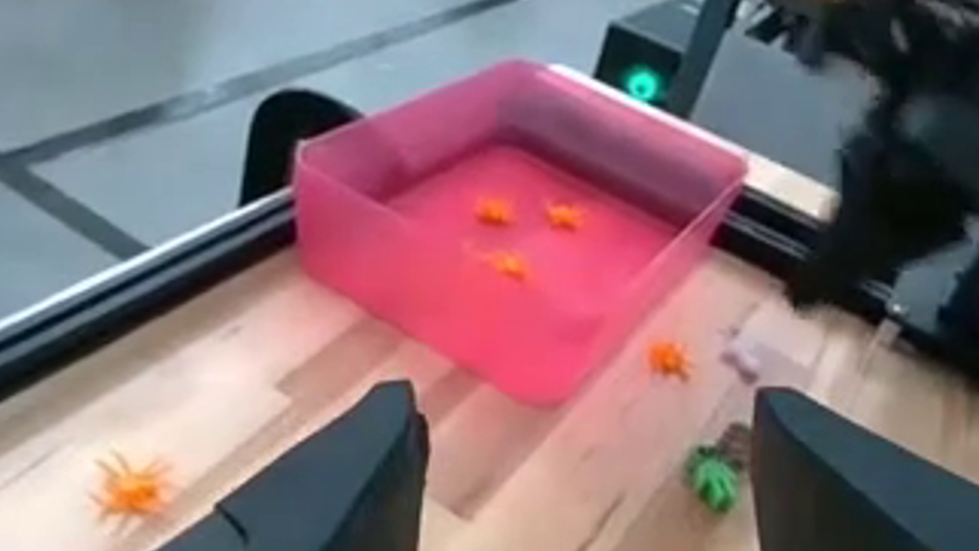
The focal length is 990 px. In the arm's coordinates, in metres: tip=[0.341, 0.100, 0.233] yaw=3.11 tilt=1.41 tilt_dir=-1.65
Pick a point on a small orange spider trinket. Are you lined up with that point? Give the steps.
Small orange spider trinket: pixel (132, 497)
Going straight down, the gripper lands: below the image
Gap right in the image ≈ -0.106 m
Gap up in the image ≈ 0.204 m
Image right, in the arm's axes = (cos(yaw), sin(yaw)) = (cos(3.11), sin(3.11)) = (-1.000, 0.032)
Image up, in the arm's axes = (-sin(yaw), cos(yaw)) = (-0.032, -1.000)
Move = gap right × image right + gap up × image up = -0.106 × (-1.000, 0.032) + 0.204 × (-0.032, -1.000) = (0.099, -0.207) m
Goal = tip + move = (0.341, 0.100) + (0.099, -0.207) = (0.440, -0.107) m
Length of the move = √(0.099² + (-0.207)²) = 0.229 m
Lined up (within 0.02 m)? 0.229 ≥ 0.02, so no
